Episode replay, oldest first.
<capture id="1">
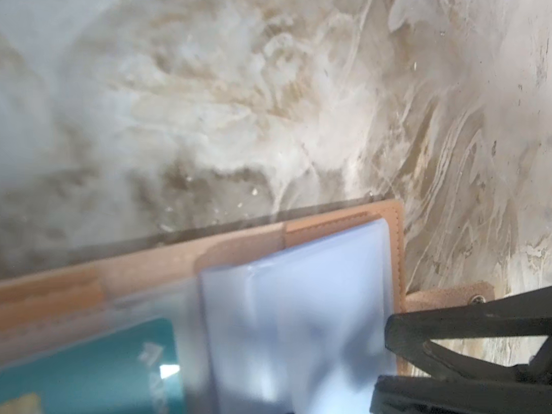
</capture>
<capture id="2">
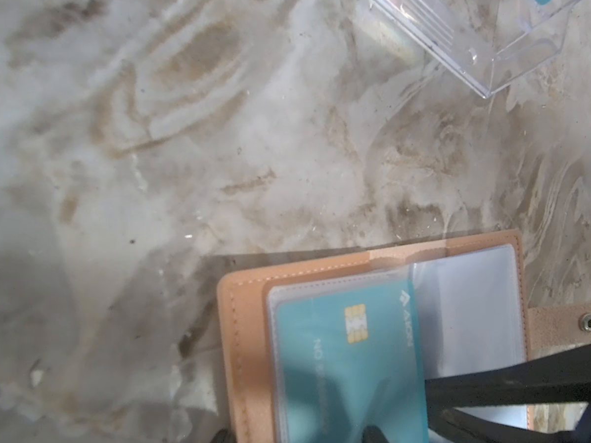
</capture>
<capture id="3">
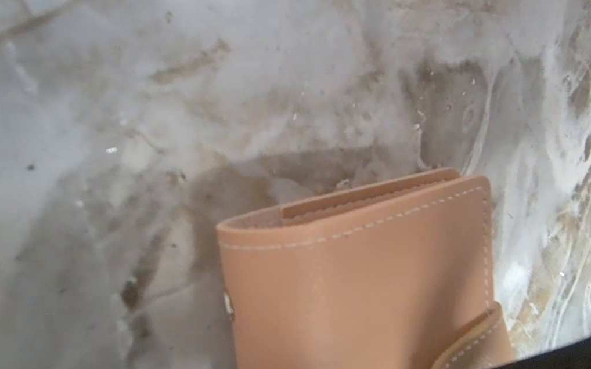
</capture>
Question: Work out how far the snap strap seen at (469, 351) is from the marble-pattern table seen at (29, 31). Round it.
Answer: Estimated: 0.12 m.

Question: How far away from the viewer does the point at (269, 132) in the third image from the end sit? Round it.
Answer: Maybe 0.10 m.

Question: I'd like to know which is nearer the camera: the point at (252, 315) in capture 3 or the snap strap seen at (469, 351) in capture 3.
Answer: That would be the point at (252, 315) in capture 3.

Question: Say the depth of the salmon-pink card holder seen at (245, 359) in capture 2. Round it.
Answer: About 0.09 m.

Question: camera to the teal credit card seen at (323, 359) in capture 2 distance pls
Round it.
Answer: About 0.10 m.

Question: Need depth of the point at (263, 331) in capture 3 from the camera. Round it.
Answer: Close to 0.08 m.

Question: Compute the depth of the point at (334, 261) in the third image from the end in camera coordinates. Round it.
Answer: Looks like 0.10 m.

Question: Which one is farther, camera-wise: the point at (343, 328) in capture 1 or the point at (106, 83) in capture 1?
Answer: The point at (343, 328) in capture 1 is deeper.

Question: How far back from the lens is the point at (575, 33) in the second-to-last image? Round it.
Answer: That's 0.23 m.

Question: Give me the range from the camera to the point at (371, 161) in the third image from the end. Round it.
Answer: 0.12 m, roughly.

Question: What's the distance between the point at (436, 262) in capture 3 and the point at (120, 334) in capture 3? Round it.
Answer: Approximately 0.07 m.

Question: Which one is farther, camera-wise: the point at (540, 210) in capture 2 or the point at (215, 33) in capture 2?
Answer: That's the point at (540, 210) in capture 2.

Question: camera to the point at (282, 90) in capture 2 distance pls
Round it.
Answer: 0.11 m from the camera.

